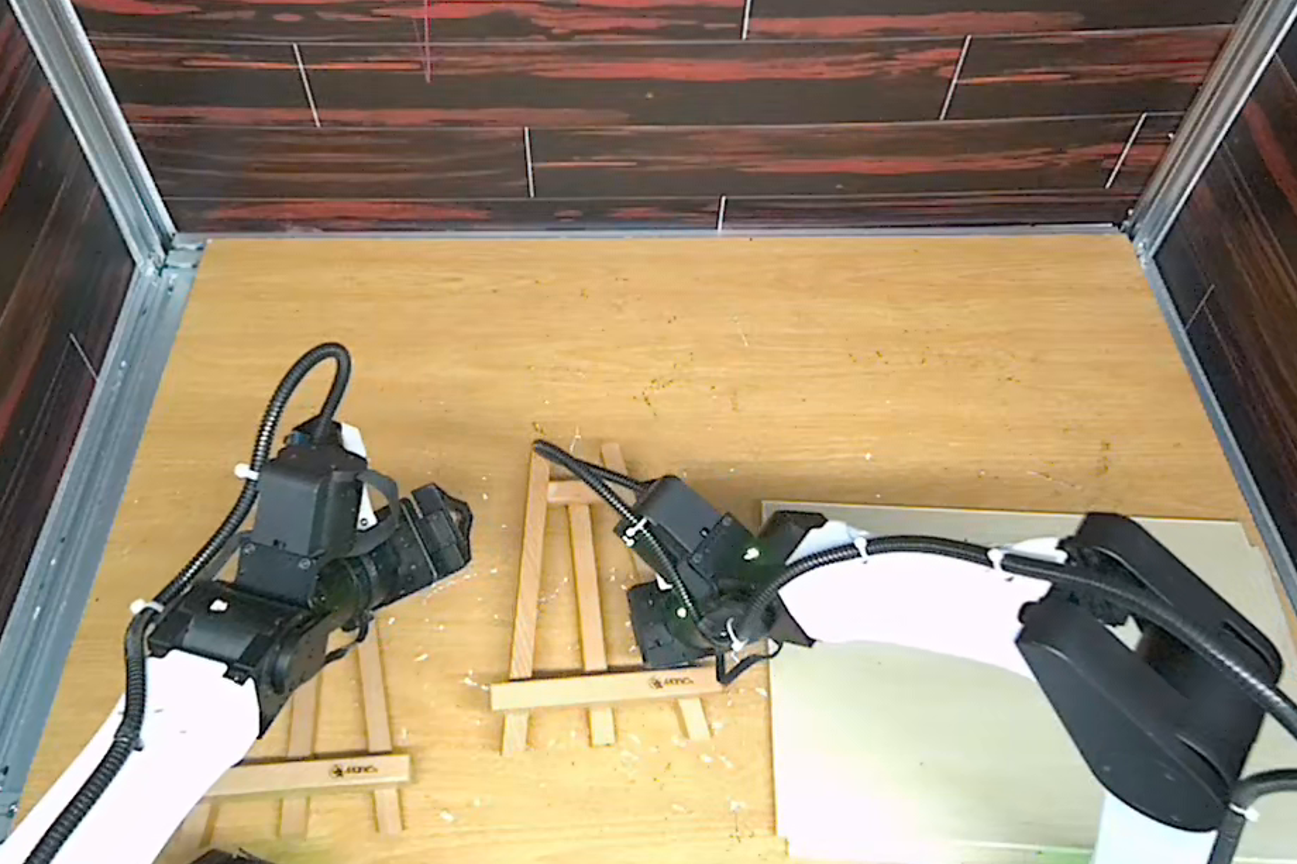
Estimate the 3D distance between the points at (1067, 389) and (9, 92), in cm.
109.2
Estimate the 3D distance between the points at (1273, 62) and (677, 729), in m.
0.87
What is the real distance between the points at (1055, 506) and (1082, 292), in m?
0.29
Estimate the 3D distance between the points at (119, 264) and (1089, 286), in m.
1.13
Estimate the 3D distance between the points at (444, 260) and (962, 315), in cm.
58.8
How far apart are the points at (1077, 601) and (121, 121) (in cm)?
103.9
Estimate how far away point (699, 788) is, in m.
0.84
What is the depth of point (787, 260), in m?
1.21
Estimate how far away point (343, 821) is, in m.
0.82
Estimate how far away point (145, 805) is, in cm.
48.6
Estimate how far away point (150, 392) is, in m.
1.10
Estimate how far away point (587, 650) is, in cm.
88.6
